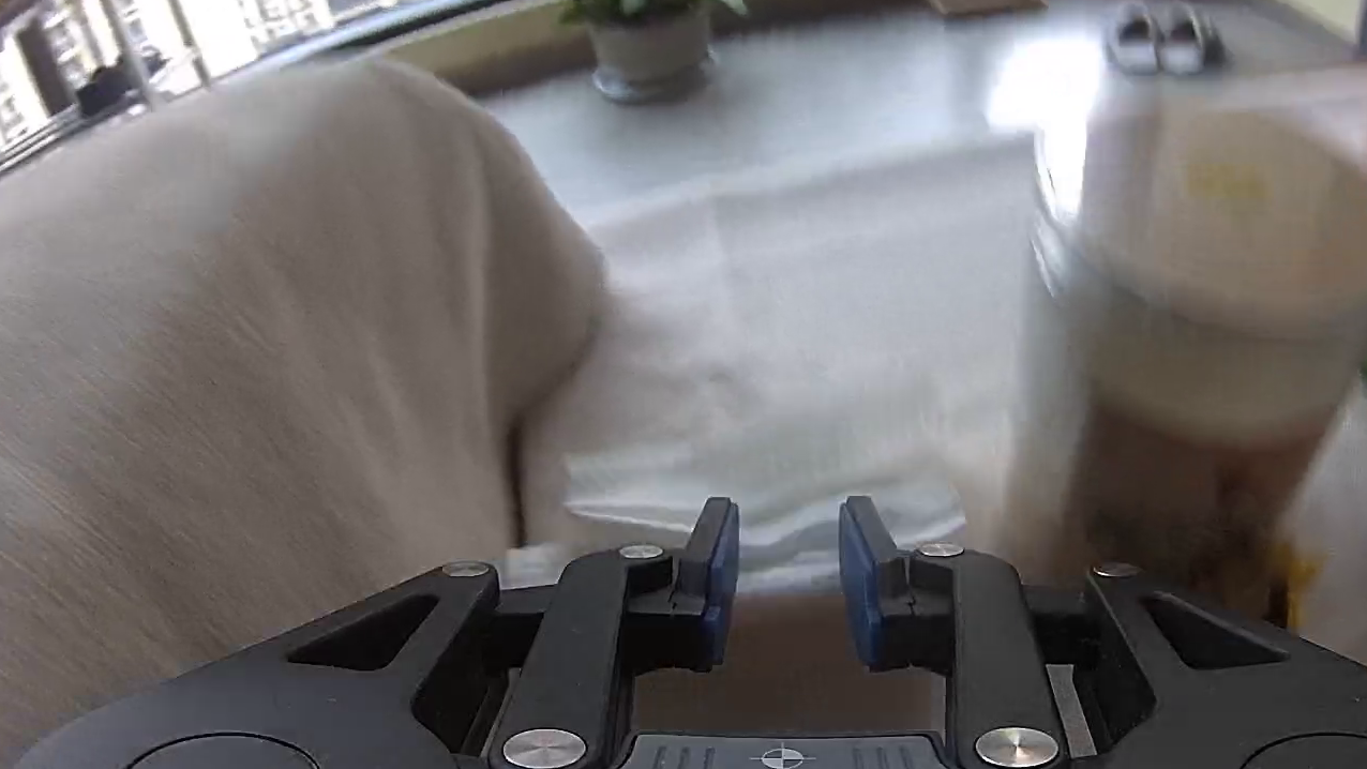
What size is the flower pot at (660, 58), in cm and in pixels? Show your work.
Real size ≈ 25.5 cm
Edges: (596, 66), (710, 48)
Size in the image = √((710 - 596)² + (66 - 48)²) = 115 px
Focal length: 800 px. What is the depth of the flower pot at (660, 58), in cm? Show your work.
Distance = focal length · real size / size in the image = 800 · 25.5 / 115 = 177.4 cm
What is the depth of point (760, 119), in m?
1.554
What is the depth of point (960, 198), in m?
0.319
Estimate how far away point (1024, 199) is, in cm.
31.4
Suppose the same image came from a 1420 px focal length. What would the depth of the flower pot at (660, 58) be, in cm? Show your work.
Distance = focal length · real size / size in the image = 1420 · 25.5 / 115 = 314.9 cm
